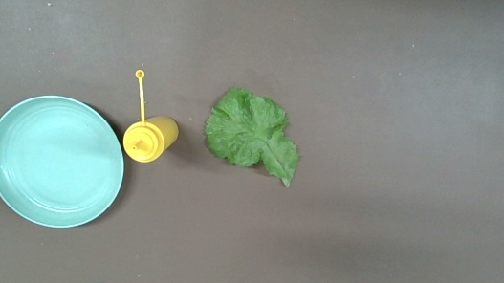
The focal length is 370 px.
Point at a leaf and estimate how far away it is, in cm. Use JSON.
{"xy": [246, 122], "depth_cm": 54.2}
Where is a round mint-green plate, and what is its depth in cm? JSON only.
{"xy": [54, 158], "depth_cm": 56.0}
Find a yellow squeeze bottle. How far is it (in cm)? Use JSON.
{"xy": [148, 137], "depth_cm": 41.2}
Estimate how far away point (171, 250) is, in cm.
59.5
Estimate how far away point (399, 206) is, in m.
0.588
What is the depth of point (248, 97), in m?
0.540
